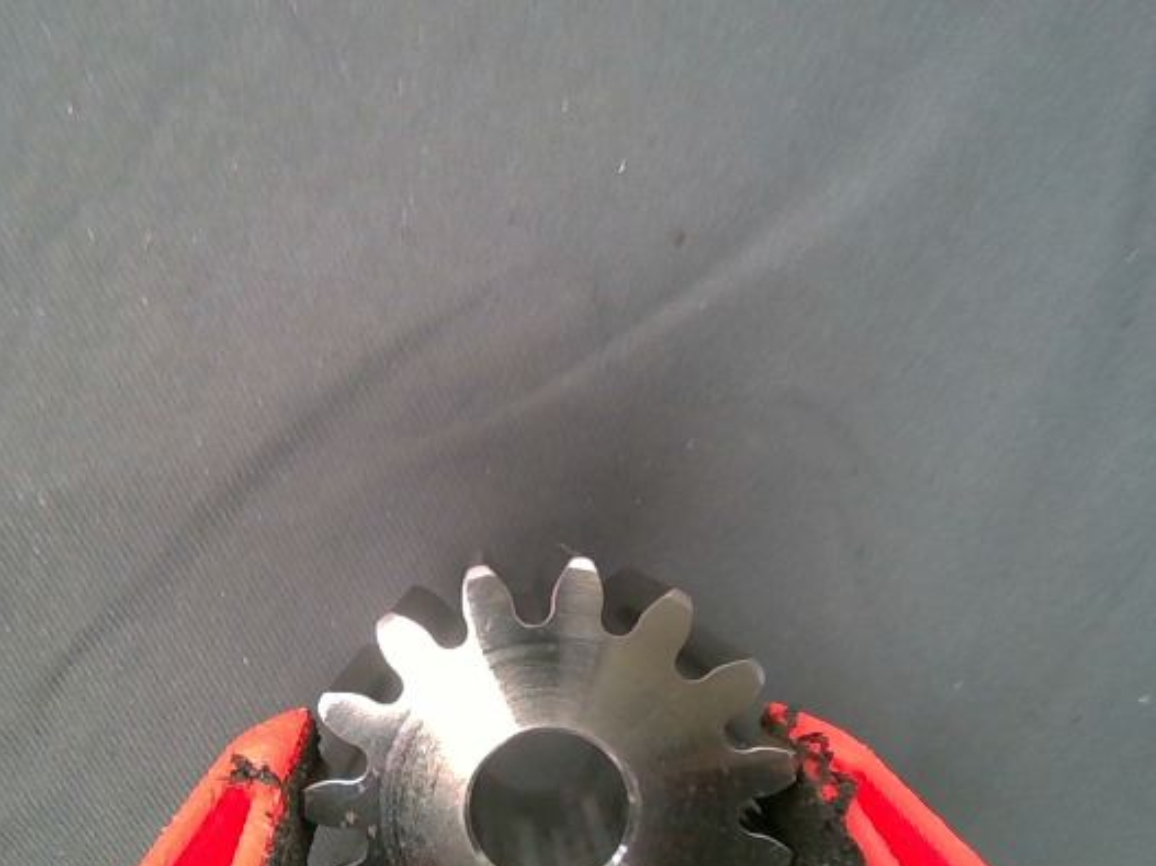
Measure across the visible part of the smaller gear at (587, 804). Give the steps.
Physical size ~ 3.8 cm
Endpoints: (351, 775), (741, 823)
Apparent size = sqrt((741 - 351)**2 + (823 - 775)**2) = 393 px
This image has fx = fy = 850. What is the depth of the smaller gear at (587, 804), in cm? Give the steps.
Depth = focal length * physical size / apparent size = 850 * 3.8 / 393 = 8.2 cm
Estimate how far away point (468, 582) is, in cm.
8.1
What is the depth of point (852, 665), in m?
0.144
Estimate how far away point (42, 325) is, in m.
0.124
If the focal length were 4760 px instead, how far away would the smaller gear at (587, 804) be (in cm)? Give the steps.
Depth = focal length * physical size / apparent size = 4760 * 3.8 / 393 = 46.0 cm
